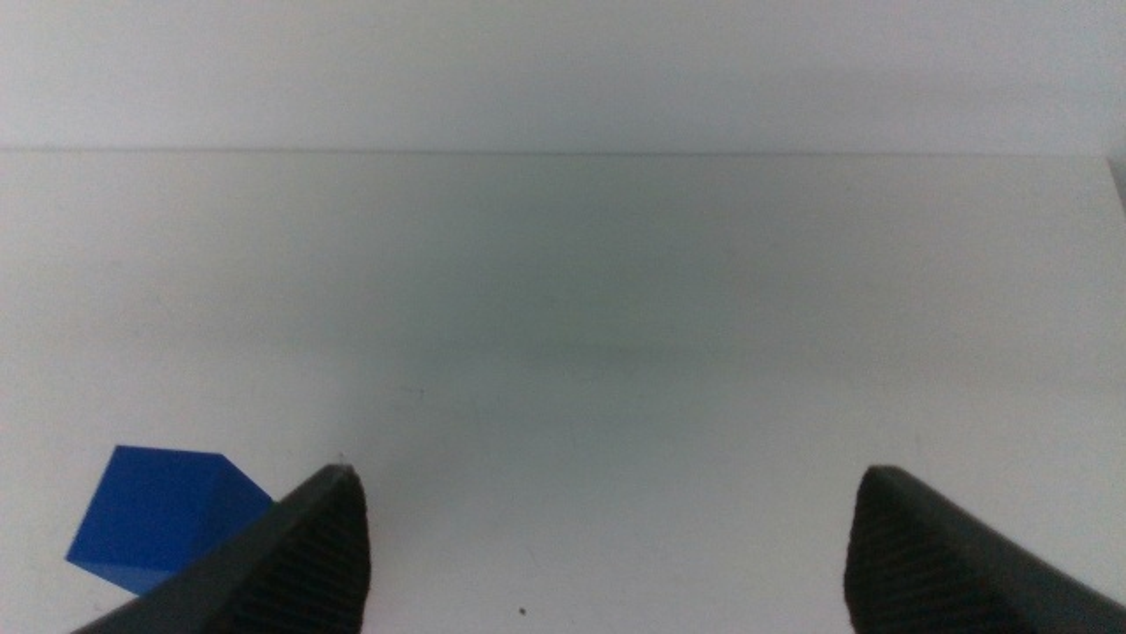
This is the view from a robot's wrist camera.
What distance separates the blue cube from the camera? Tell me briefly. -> Maybe 32.1 cm.
